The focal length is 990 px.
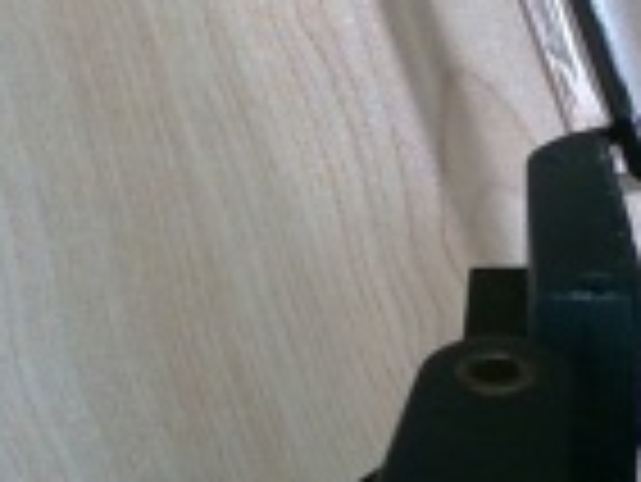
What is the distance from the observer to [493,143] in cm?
15.9

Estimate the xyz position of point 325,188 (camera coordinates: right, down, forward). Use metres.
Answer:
(0.001, -0.008, 0.161)

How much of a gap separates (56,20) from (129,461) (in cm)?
6.9

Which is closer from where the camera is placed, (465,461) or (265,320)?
(465,461)

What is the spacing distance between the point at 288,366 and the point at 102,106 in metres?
0.05

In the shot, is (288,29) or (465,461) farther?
(288,29)

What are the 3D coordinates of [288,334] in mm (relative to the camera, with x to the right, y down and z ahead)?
(-4, 14, 162)

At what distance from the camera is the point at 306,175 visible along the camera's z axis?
0.16 metres

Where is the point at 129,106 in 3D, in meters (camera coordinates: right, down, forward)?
(-0.029, -0.021, 0.163)

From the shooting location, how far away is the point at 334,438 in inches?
6.37

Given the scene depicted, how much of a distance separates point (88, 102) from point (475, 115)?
0.198 feet

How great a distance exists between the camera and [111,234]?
16.4 centimetres

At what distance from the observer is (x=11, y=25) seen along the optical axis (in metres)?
0.16

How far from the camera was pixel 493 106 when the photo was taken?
0.16m

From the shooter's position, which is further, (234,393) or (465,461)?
(234,393)

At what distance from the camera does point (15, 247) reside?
0.541ft

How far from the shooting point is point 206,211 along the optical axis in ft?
0.53

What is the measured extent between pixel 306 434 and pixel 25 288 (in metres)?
0.05

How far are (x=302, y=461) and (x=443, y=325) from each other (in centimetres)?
3.0

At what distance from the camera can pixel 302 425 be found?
0.16 m
